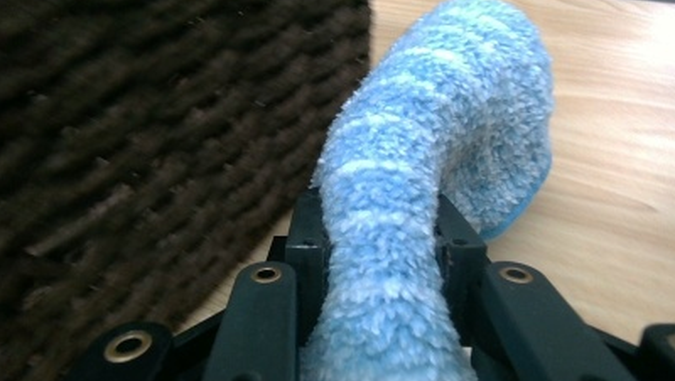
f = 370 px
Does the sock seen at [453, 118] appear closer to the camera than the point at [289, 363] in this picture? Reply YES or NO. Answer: NO
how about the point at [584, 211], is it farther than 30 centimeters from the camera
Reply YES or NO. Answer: NO
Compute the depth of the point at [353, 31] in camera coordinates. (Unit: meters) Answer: 0.148 meters
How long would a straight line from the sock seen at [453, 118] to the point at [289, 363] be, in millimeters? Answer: 66 millimeters
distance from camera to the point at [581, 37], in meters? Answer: 0.226 meters
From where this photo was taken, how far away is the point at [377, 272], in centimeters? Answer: 6.9 centimeters
